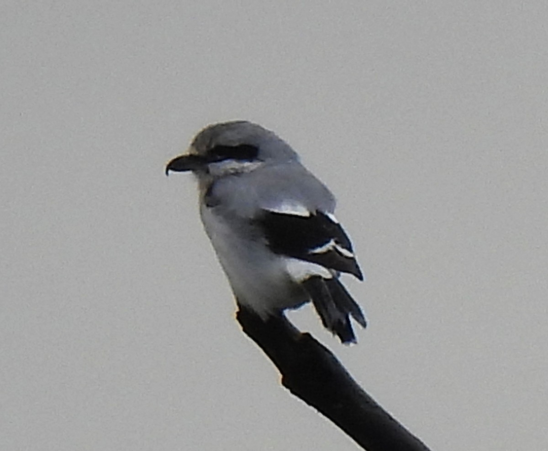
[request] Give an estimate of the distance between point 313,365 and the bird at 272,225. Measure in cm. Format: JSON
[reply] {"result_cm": 15.4}
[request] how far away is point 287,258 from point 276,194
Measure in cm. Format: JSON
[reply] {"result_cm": 4.9}
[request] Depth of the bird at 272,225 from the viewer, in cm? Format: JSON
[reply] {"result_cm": 73.8}
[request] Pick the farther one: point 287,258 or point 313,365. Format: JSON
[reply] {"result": "point 287,258"}
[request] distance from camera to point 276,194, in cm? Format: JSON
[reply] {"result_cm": 76.0}
